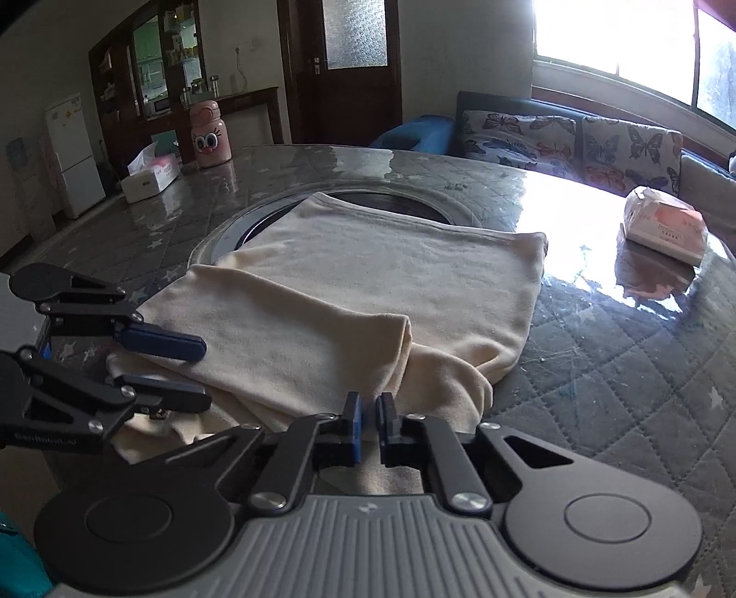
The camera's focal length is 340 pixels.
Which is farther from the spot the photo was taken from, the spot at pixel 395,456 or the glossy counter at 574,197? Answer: the glossy counter at 574,197
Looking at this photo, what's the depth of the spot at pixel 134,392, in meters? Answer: 0.138 meters
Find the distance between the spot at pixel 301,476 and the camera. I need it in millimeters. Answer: 67 millimeters
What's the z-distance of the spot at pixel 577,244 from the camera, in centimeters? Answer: 32.1 centimeters
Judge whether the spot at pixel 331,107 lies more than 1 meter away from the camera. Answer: yes
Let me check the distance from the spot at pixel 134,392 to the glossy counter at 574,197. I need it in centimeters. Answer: 56.2 centimeters
